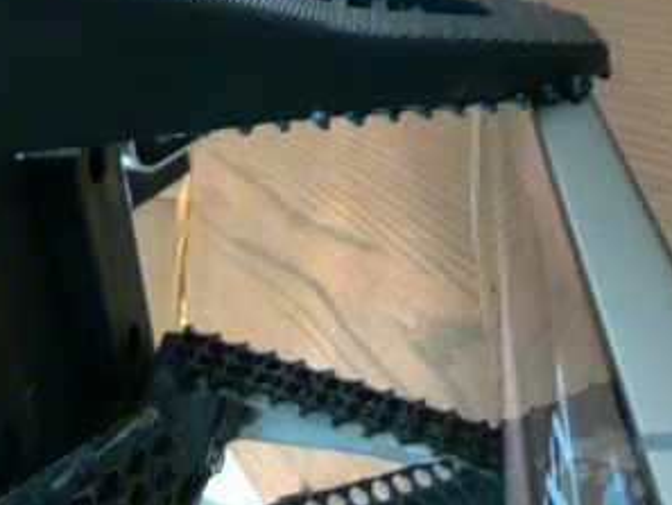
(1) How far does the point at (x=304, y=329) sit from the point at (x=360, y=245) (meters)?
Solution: The distance of the point at (x=360, y=245) from the point at (x=304, y=329) is about 0.112 m.
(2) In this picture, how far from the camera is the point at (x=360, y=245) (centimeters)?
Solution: The depth of the point at (x=360, y=245) is 46.3 cm.
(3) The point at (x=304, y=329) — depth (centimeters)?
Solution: The estimated depth of the point at (x=304, y=329) from the camera is 55.1 cm.
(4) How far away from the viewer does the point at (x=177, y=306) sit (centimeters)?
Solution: Relative to the camera, the point at (x=177, y=306) sits at a depth of 87.0 cm.
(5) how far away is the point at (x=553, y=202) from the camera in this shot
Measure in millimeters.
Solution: The camera sees the point at (x=553, y=202) at a depth of 69 mm.
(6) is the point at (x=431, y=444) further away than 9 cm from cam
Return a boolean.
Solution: True
